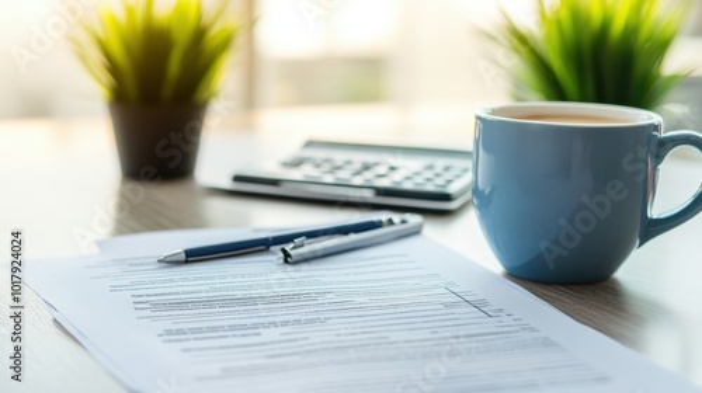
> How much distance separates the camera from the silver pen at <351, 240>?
Its depth is about 731mm.
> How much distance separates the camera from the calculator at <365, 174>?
Its depth is about 862mm.
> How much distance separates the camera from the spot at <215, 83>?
Its depth is about 891mm.
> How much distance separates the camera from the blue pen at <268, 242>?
Its depth is about 729mm.
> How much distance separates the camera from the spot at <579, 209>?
Its depth is about 675mm.
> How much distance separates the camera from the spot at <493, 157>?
Its depth is about 691mm.
